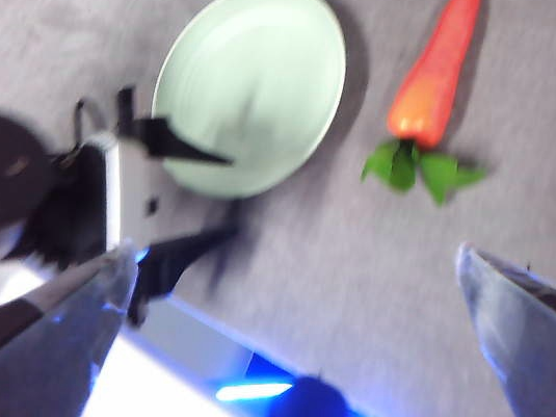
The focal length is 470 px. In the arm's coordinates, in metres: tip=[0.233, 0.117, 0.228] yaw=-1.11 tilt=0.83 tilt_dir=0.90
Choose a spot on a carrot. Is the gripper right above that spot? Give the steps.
Carrot: pixel (432, 75)
Spot straight below the gripper: (429, 308)
Error right in the picture ≈ 0.022 m
Error up in the picture ≈ 0.157 m
Picture right, in the arm's axes = (cos(yaw), sin(yaw)) = (cos(-1.11), sin(-1.11)) = (0.445, -0.896)
Picture up, in the arm's axes = (-sin(yaw), cos(yaw)) = (0.896, 0.445)
Move = error right × picture right + error up × picture up = 0.022 × (0.445, -0.896) + 0.157 × (0.896, 0.445) = (0.150, 0.050) m
New position = tip + move = (0.233, 0.117) + (0.150, 0.050) = (0.383, 0.167) m
Length of the move = √(0.150² + 0.050²) = 0.158 m
Lined up (within 0.02 m)? 0.158 ≥ 0.02, so no
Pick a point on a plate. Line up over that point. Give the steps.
Plate: pixel (256, 75)
Spot straight below the gripper: (429, 308)
Error right in the picture ≈ -0.141 m
Error up in the picture ≈ 0.212 m
Picture right, in the arm's axes = (cos(yaw), sin(yaw)) = (cos(-1.11), sin(-1.11)) = (0.445, -0.896)
Picture up, in the arm's axes = (-sin(yaw), cos(yaw)) = (0.896, 0.445)
Move = error right × picture right + error up × picture up = -0.141 × (0.445, -0.896) + 0.212 × (0.896, 0.445) = (0.127, 0.221) m
New position = tip + move = (0.233, 0.117) + (0.127, 0.221) = (0.360, 0.338) m
Length of the move = √(0.127² + 0.221²) = 0.255 m
Lined up already (within 0.02 m)? 0.255 ≥ 0.02, so no
